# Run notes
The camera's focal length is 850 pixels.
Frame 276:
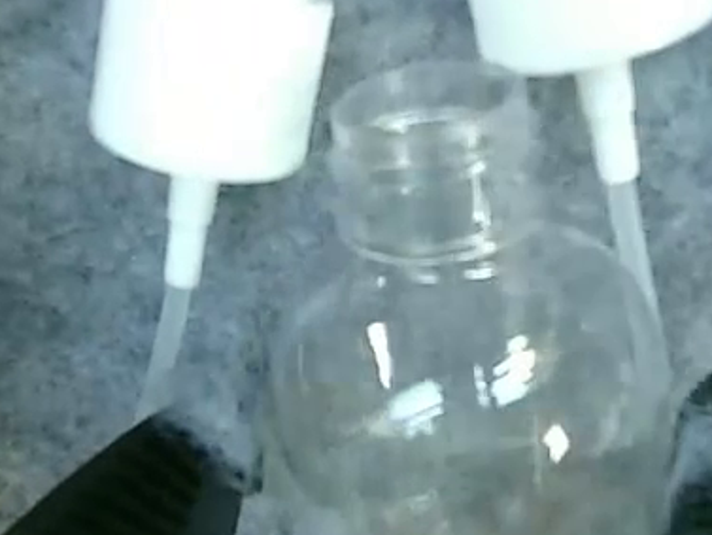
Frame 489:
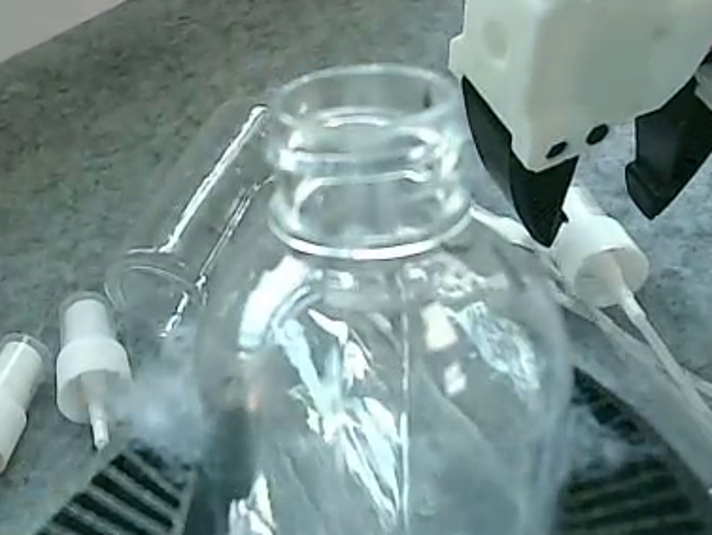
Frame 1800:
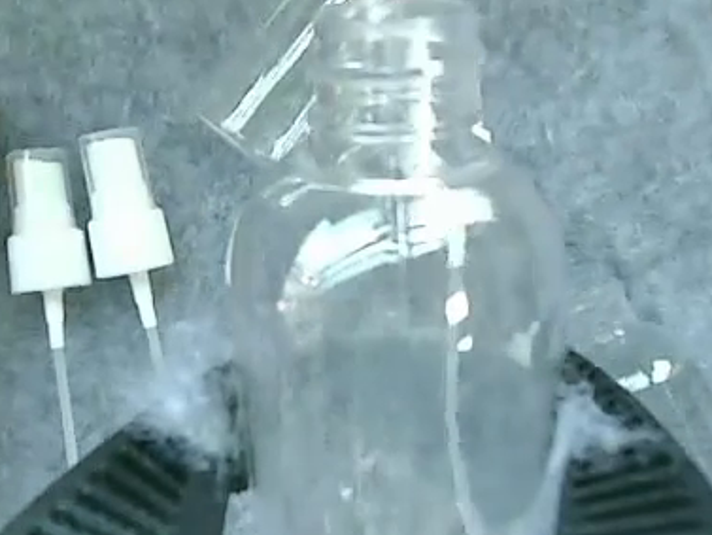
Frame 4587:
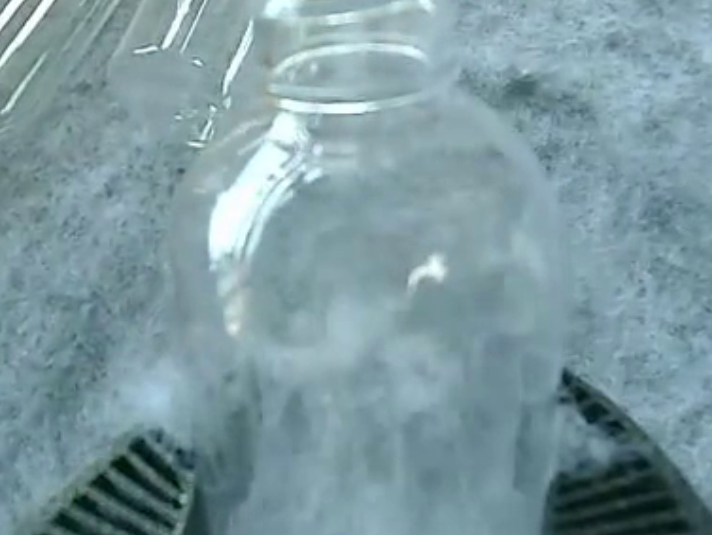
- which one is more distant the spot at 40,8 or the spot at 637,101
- The spot at 40,8.
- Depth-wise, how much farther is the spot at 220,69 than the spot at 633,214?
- Roughly 5.7 cm.
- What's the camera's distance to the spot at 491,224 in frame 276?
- Roughly 10.4 cm.
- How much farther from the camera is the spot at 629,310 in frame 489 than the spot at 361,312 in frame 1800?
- 14.0 cm.
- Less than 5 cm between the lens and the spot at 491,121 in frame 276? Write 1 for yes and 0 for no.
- 0
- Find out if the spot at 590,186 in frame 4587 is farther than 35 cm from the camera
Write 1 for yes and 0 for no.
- 0
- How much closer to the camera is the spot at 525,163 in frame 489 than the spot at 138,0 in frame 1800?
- 4.9 cm.
